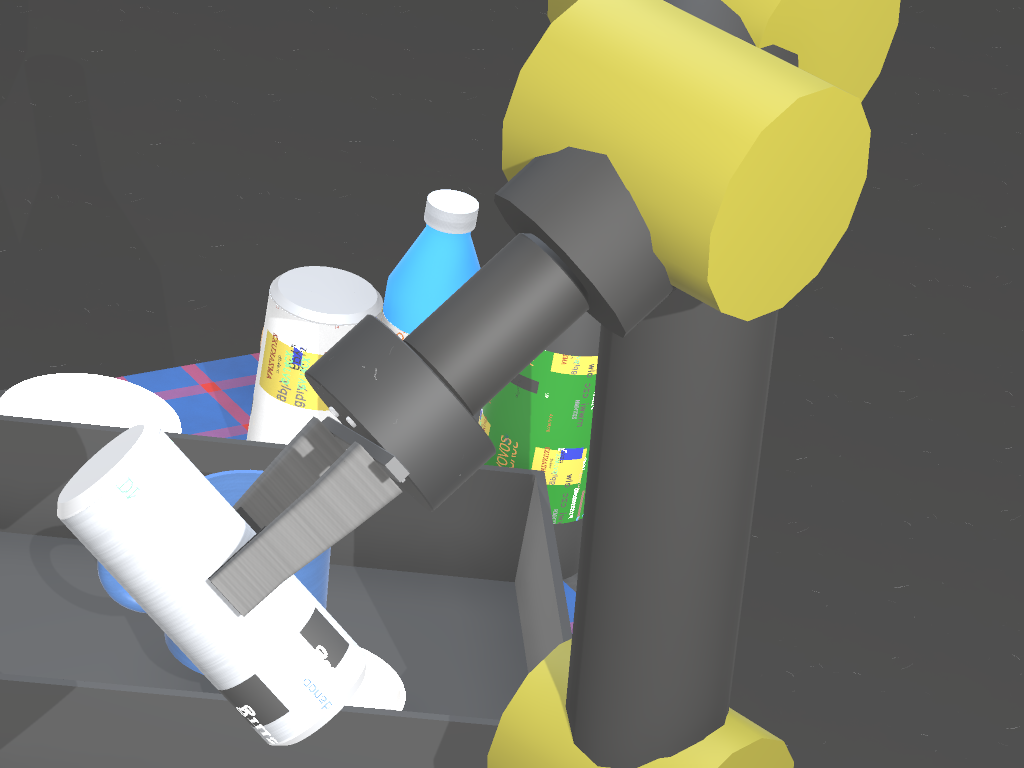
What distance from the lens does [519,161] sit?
5.138 feet

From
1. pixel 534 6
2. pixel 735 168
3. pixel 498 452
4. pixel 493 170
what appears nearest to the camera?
pixel 735 168

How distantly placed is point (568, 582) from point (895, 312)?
2.360 meters

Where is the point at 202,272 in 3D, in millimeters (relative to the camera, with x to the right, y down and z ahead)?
(-347, -125, 4352)

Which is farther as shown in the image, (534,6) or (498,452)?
(534,6)

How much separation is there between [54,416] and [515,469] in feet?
0.957

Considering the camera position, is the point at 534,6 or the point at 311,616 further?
the point at 534,6

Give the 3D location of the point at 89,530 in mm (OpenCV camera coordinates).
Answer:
(-164, 57, 1510)

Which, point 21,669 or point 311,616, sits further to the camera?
point 21,669

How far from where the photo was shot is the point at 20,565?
2.149m

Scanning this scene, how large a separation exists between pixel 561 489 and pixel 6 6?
110.99 inches

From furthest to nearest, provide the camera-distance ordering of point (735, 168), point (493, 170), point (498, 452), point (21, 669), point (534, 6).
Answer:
point (534, 6) > point (493, 170) > point (498, 452) > point (21, 669) > point (735, 168)

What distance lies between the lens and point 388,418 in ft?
4.967

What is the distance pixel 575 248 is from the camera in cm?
152.4

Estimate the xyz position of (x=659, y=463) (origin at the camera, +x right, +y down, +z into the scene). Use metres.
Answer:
(0.066, 0.035, 1.727)

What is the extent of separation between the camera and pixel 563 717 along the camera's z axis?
6.085 ft

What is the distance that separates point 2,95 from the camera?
466.2cm

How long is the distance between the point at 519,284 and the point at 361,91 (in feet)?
10.903

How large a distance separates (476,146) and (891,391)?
0.676 meters

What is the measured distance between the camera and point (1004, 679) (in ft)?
12.729

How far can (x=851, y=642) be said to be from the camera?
12.772ft

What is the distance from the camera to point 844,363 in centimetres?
441.8

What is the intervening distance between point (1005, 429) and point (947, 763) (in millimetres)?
703
